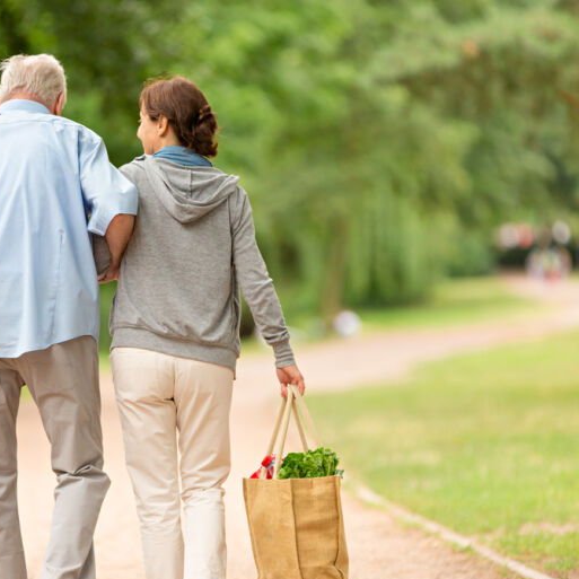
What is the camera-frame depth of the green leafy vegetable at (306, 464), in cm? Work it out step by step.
Opposite edges: (279, 467), (339, 460)
Real size across the line of sight ~ 21.1 cm
Size in pixels = sqrt((339 - 279)**2 + (467 - 460)**2) = 60 px
Focal length ~ 2610 px
Depth = focal length * real size / size in pixels = 2610 * 21.1 / 60 = 917.9 cm
